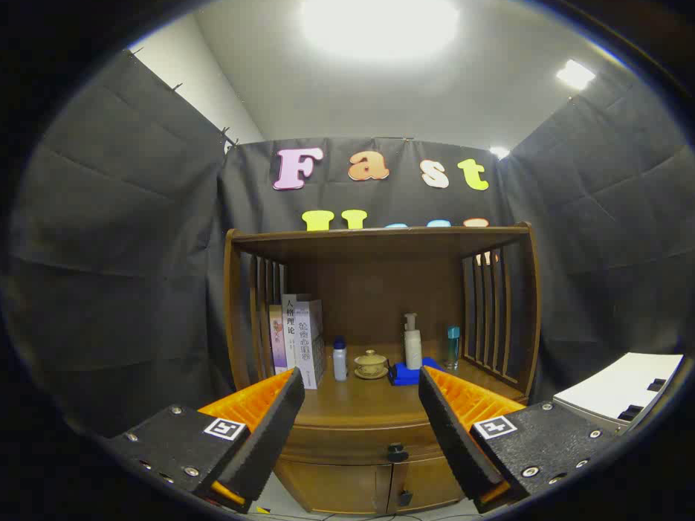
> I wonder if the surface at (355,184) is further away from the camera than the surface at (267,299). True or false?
True
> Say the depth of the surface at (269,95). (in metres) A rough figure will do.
1.57m.
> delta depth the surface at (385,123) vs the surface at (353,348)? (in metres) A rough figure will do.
Something like 1.28m.
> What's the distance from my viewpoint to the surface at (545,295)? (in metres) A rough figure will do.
About 0.92m.
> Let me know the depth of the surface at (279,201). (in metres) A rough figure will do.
Somewhere near 1.10m.
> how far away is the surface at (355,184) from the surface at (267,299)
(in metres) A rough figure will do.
Roughly 0.83m in a straight line.
